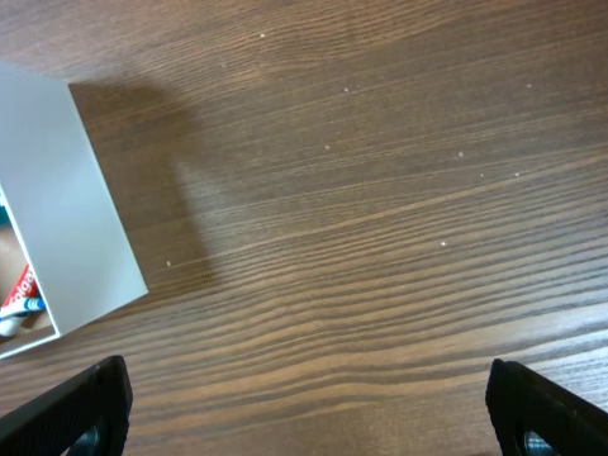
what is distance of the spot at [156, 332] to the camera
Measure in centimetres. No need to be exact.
35 centimetres
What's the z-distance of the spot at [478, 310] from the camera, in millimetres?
311 millimetres
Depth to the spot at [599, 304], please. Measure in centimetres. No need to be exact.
30 centimetres
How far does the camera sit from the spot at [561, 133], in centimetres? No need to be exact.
29 centimetres
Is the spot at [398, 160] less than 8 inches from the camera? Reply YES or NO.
NO
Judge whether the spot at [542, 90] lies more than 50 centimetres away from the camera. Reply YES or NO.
NO
